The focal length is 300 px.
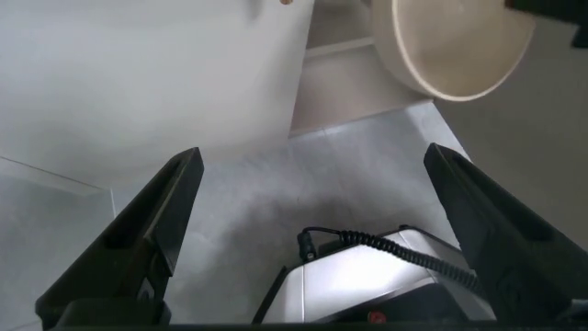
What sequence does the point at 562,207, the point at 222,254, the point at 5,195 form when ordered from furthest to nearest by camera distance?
1. the point at 222,254
2. the point at 562,207
3. the point at 5,195

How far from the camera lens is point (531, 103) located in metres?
0.493

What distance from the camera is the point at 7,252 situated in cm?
38.4

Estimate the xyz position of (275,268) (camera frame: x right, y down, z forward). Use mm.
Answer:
(-44, 234, 707)

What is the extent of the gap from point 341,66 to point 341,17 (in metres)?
0.297

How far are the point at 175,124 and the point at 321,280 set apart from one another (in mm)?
328

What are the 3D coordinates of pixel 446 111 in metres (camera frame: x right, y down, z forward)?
(0.350, -0.132, 0.679)

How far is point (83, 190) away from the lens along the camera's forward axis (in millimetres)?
562

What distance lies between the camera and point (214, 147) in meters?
0.561

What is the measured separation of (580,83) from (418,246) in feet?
1.095

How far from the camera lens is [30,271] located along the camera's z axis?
16.25 inches

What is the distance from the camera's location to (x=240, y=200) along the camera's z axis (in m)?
0.735

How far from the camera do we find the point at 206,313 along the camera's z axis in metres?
0.669

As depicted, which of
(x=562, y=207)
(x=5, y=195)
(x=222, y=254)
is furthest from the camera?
(x=222, y=254)

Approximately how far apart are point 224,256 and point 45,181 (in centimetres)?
37.8

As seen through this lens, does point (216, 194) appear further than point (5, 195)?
Yes

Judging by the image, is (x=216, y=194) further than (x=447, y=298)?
Yes

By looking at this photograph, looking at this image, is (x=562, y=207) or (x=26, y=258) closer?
(x=26, y=258)

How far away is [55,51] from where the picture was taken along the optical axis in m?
0.237

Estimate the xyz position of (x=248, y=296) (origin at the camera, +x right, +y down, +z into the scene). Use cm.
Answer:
(-10.5, 29.3, 68.6)

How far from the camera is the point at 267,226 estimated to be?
2.386ft

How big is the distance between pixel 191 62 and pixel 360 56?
19.69 inches

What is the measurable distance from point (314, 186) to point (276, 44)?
0.480 meters
